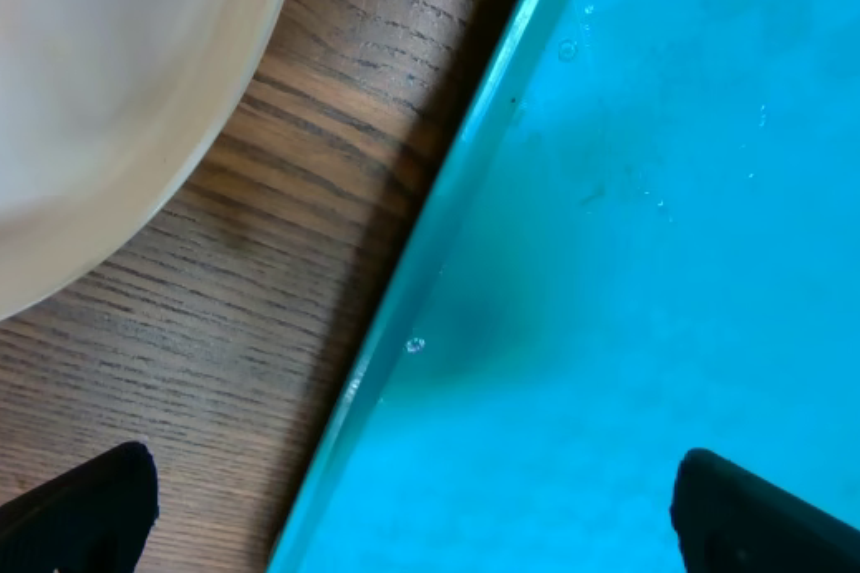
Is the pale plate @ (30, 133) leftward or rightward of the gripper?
left

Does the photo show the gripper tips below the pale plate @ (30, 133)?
yes

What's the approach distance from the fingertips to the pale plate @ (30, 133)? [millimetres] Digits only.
37

